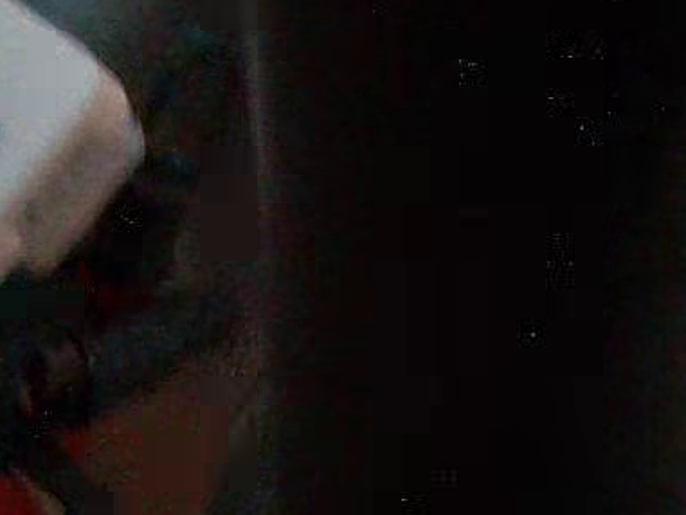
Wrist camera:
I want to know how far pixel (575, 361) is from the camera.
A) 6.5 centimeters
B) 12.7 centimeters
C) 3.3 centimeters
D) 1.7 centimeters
A) 6.5 centimeters
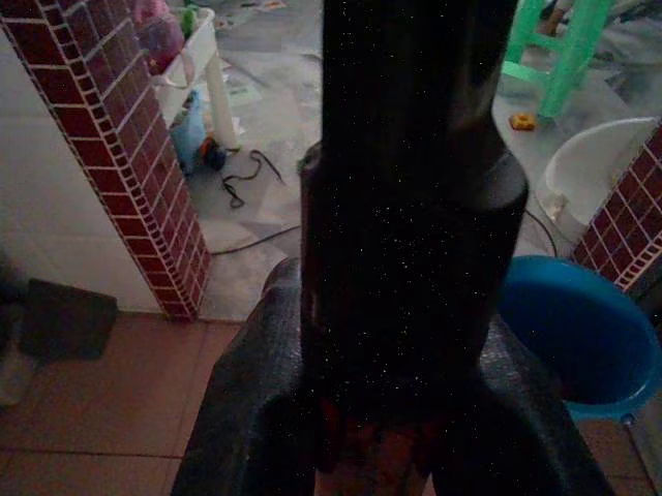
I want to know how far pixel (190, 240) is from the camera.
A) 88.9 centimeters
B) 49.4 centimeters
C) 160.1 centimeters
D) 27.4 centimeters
A) 88.9 centimeters
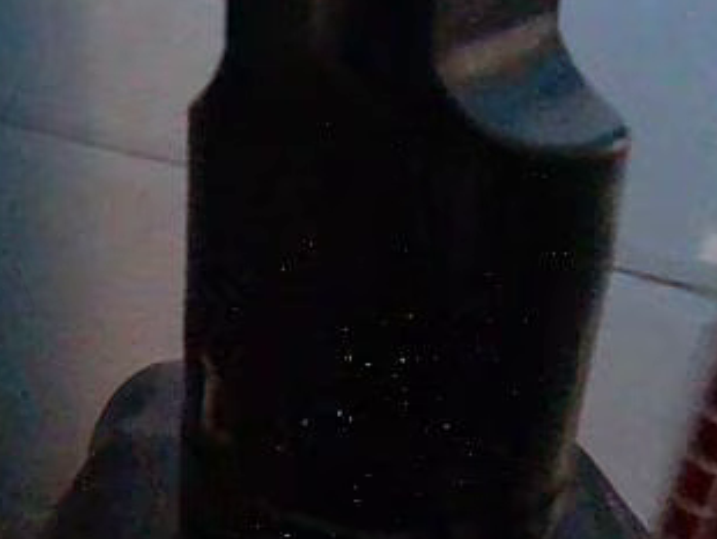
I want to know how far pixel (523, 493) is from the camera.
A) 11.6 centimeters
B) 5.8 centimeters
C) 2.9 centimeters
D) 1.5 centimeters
B) 5.8 centimeters
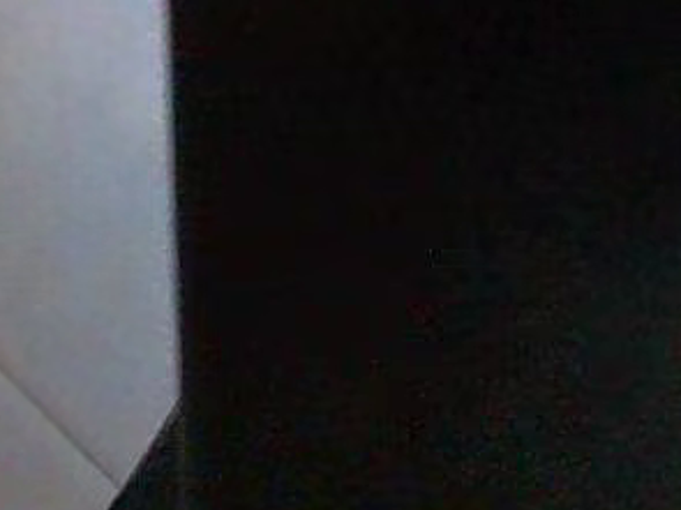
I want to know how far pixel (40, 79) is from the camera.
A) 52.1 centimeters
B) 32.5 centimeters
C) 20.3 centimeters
B) 32.5 centimeters
